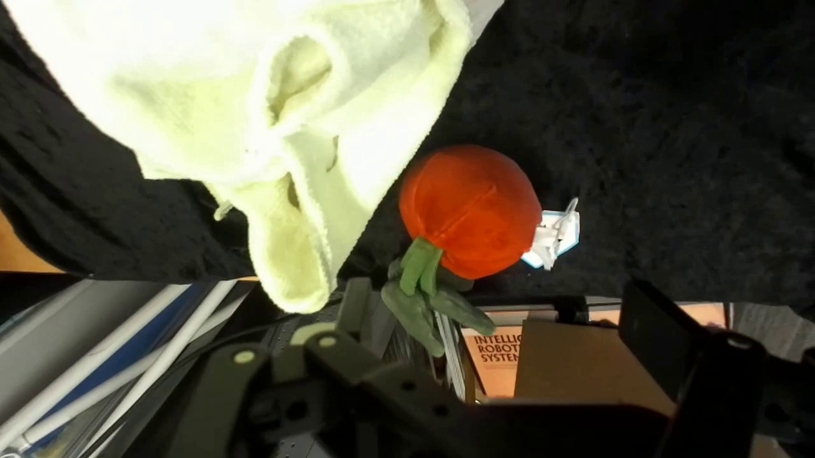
The camera sees the red-orange plush at a depth of 9.8 in.
The real-world width of the red-orange plush is close to 2.9 in.
